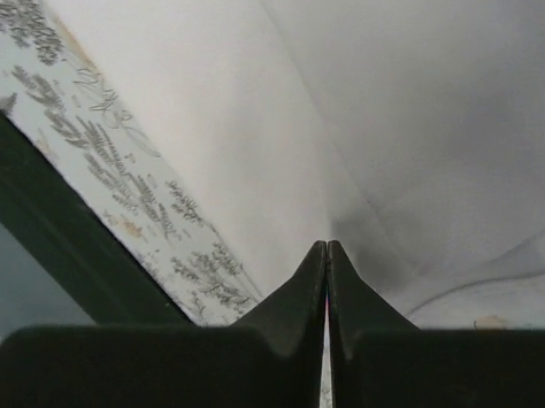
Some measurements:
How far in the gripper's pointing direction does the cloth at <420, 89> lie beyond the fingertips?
About 1.5 centimetres

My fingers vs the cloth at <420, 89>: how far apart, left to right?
Right: 2.5 centimetres

